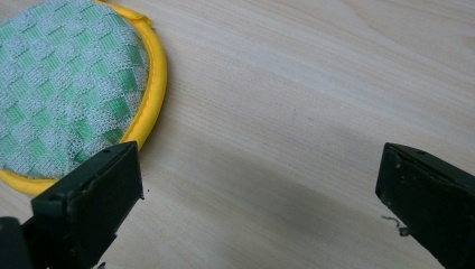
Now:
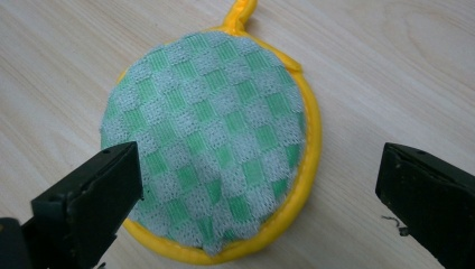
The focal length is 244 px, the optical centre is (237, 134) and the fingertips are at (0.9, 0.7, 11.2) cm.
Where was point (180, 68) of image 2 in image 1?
[28, 33]
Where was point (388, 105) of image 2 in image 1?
[227, 34]
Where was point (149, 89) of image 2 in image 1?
[2, 55]
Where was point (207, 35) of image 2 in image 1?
[49, 2]
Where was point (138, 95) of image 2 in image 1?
out of view
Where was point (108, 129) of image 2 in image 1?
out of view
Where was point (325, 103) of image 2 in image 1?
[176, 45]
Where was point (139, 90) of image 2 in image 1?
out of view
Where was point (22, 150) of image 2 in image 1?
out of view
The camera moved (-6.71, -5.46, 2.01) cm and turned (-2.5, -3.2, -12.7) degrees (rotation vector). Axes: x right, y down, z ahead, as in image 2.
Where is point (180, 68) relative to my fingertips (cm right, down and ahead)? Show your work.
In image 1: (28, 33)
Lens distortion: small
Without the rotation = (28, 33) rotated by (2.5, 3.2, 12.7) degrees = (74, -17)
Shift in x = 74 - 180 = -106 px
Pixels from centre = 74 - 237 = -163 px
Depth = (focal length × move right - pixels from centre × move ahead) / shift = (244 × (-6.71) - (-163) × 2.01) / (-106) = (-1637.24 - (-327.63)) / (-106) = -1309.61 / (-106) = 12.4 cm
Right of the camera = (x - centre x) × depth / focal length = (180 - 237) × 12.4 / 244 = -2.9 cm
Down from the camera = (y - centre y) × depth / focal length = (68 - 134) × 12.4 / 244 = -3.4 cm
From the fingertips = (right, down, depth) - fingertips = (-2.9, -3.4, 12.4) - (0.9, 0.7, 11.2) = (-3.8, -4.1, 1.2) cm
Would closing now pinch that exact spot? no
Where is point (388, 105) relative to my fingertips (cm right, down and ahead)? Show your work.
In image 1: (227, 34)
Lens distortion: small
Without the rotation = (227, 34) rotated by (2.5, 3.2, 12.7) degrees = (264, 23)
Shift in x = 264 - 388 = -124 px
Pixels from centre = 264 - 237 = 27 px
Depth = (focal length × move right - pixels from centre × move ahead) / shift = (244 × (-6.71) - 27 × 2.01) / (-124) = (-1637.24 - 54.27) / (-124) = -1691.51 / (-124) = 13.6 cm
Right of the camera = (x - centre x) × depth / focal length = (388 - 237) × 13.6 / 244 = 8.4 cm
Down from the camera = (y - centre y) × depth / focal length = (105 - 134) × 13.6 / 244 = -1.6 cm
From the fingertips = (right, down, depth) - fingertips = (8.4, -1.6, 13.6) - (0.9, 0.7, 11.2) = (7.5, -2.3, 2.4) cm
Would closing now pinch that exact spot? no
